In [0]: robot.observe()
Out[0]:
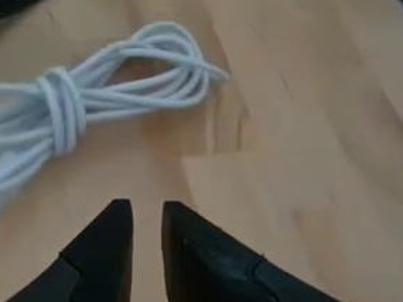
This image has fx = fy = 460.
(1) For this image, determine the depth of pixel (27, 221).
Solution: ~18.6 cm
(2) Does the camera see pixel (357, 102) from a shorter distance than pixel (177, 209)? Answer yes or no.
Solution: no
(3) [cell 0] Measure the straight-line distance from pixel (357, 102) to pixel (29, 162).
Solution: ~19.5 cm
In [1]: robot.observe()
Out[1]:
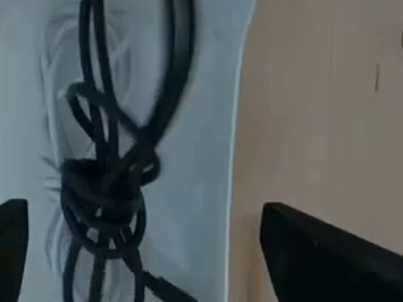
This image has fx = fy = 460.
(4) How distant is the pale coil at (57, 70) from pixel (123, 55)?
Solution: ~3.7 cm
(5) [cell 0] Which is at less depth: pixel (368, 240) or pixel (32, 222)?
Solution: pixel (32, 222)
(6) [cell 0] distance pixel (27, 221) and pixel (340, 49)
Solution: ~22.0 cm
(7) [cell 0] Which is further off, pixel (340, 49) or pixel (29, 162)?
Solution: pixel (340, 49)
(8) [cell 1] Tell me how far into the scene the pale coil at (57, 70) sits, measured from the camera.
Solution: ~23.5 cm
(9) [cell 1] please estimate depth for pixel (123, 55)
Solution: ~23.6 cm
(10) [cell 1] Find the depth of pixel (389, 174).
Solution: ~25.0 cm
